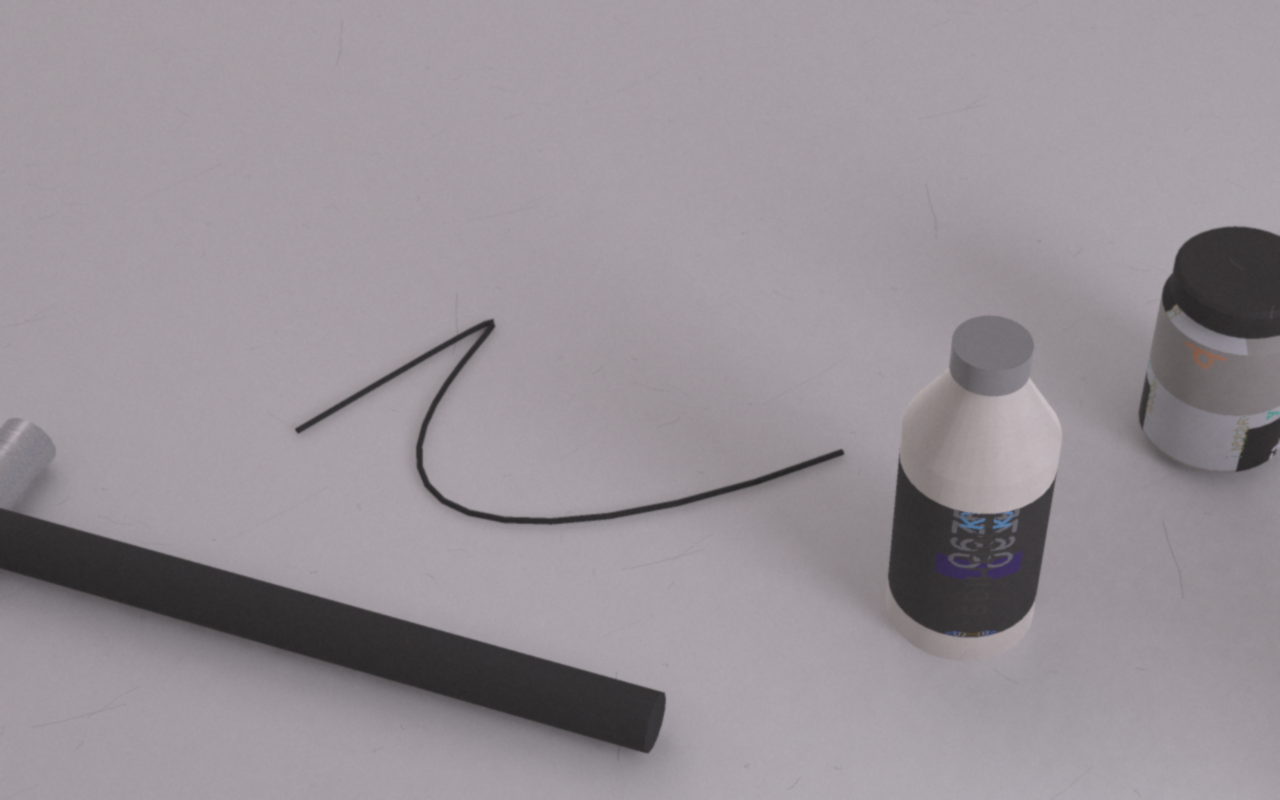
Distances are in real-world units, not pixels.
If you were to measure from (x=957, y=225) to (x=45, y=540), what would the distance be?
0.47m

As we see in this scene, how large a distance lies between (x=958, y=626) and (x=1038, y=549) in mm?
45

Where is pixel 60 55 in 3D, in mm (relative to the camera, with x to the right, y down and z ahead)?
(-322, -191, 1187)

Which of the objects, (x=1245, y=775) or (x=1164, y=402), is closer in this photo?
(x=1245, y=775)

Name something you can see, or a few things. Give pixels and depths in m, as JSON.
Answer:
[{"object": "bottle", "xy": [973, 498], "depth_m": 0.801}]

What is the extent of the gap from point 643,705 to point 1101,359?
0.30 m

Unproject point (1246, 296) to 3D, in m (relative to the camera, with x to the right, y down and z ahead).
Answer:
(0.250, -0.043, 0.879)

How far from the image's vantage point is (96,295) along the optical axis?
1.04 m

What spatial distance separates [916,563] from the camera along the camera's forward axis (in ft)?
2.76

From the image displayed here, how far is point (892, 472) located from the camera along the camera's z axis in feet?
3.10

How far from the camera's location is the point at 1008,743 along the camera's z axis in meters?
0.84

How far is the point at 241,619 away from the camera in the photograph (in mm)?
865

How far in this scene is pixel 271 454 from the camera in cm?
96.0

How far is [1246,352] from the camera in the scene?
0.88m

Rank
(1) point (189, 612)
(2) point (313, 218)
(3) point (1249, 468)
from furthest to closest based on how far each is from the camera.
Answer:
(2) point (313, 218) > (3) point (1249, 468) > (1) point (189, 612)

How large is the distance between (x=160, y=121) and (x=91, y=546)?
1.083ft

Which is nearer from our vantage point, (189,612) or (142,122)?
(189,612)

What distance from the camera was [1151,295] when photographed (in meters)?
1.02
